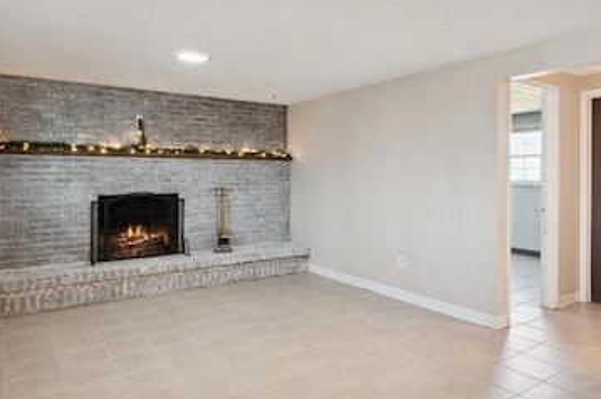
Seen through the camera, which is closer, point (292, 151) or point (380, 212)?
point (380, 212)

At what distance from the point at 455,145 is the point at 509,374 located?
2.09 metres

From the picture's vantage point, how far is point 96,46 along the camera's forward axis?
3.76 meters

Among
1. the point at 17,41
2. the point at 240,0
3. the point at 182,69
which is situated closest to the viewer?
the point at 240,0

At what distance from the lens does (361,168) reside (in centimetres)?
558

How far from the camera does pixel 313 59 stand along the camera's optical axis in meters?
4.22

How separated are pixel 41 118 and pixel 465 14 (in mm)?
4509

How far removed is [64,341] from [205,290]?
1.85 metres

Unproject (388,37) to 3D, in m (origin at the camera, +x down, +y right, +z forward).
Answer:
(-1.28, 0.69, 3.55)

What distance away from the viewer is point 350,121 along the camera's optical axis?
572cm

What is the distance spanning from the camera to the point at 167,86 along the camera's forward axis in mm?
5467

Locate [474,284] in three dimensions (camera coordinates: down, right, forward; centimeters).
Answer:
(77, 161, 434)

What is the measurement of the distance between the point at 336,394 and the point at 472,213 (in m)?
2.24

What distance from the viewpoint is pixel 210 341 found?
12.6ft

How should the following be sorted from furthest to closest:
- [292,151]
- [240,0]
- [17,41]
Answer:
[292,151] > [17,41] > [240,0]

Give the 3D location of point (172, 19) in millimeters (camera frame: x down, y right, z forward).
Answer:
(-1258, -893, 3112)

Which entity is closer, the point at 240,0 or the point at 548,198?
the point at 240,0

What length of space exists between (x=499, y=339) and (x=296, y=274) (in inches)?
117

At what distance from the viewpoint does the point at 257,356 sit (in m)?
3.52

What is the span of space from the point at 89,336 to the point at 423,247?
3260 millimetres

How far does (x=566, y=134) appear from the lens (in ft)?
15.7

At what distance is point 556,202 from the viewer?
475 centimetres

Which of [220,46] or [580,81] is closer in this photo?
[220,46]
